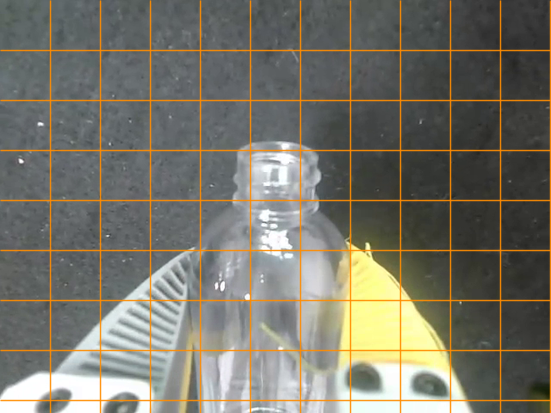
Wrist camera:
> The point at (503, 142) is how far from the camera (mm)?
129
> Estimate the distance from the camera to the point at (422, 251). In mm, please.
145
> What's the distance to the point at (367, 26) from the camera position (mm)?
118
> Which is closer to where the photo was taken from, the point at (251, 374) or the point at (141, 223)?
point at (251, 374)
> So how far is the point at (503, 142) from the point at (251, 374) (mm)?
107
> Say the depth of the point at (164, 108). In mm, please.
129
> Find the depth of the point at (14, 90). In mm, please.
129
